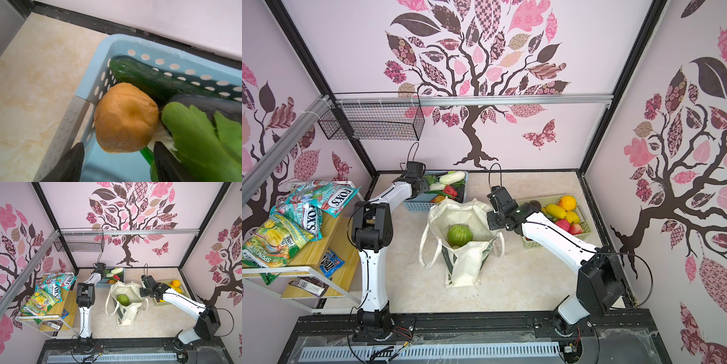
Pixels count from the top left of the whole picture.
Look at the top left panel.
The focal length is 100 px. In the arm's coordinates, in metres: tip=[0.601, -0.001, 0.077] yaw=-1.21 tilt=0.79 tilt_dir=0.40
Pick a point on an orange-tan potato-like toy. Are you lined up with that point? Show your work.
Orange-tan potato-like toy: at (125, 119)
Spot straight below the gripper: (117, 149)
Error right in the image ≈ 0.007 m
Error up in the image ≈ 0.023 m
Image right, in the arm's axes = (cos(yaw), sin(yaw)) = (cos(-1.21), sin(-1.21)) = (0.353, -0.936)
Image up, in the arm's axes = (-sin(yaw), cos(yaw)) = (0.936, 0.353)
Move = error right * image right + error up * image up = 0.007 * (0.353, -0.936) + 0.023 * (0.936, 0.353) = (0.024, 0.002) m
Goal = tip + move = (0.601, -0.001) + (0.024, 0.002) = (0.625, 0.001) m
Length of the move = sqrt(0.024^2 + 0.002^2) = 0.024 m
Lined up (within 0.02 m)? 0.024 >= 0.02, so no
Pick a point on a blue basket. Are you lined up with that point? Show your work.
Blue basket: at (128, 43)
Spot straight below the gripper: (117, 149)
Error right in the image ≈ 0.012 m
Error up in the image ≈ 0.088 m
Image right, in the arm's axes = (cos(yaw), sin(yaw)) = (cos(-1.21), sin(-1.21)) = (0.353, -0.936)
Image up, in the arm's axes = (-sin(yaw), cos(yaw)) = (0.936, 0.353)
Move = error right * image right + error up * image up = 0.012 * (0.353, -0.936) + 0.088 * (0.936, 0.353) = (0.087, 0.020) m
Goal = tip + move = (0.601, -0.001) + (0.087, 0.020) = (0.688, 0.019) m
Length of the move = sqrt(0.087^2 + 0.020^2) = 0.089 m
Lined up (within 0.02 m)? 0.089 >= 0.02, so no
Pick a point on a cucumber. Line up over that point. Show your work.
Cucumber: at (144, 76)
Spot straight below the gripper: (117, 149)
Error right in the image ≈ 0.027 m
Error up in the image ≈ 0.061 m
Image right, in the arm's axes = (cos(yaw), sin(yaw)) = (cos(-1.21), sin(-1.21)) = (0.353, -0.936)
Image up, in the arm's axes = (-sin(yaw), cos(yaw)) = (0.936, 0.353)
Move = error right * image right + error up * image up = 0.027 * (0.353, -0.936) + 0.061 * (0.936, 0.353) = (0.067, -0.004) m
Goal = tip + move = (0.601, -0.001) + (0.067, -0.004) = (0.668, -0.005) m
Length of the move = sqrt(0.067^2 + (-0.004)^2) = 0.067 m
Lined up before moving (within 0.02 m)? 0.067 >= 0.02, so no
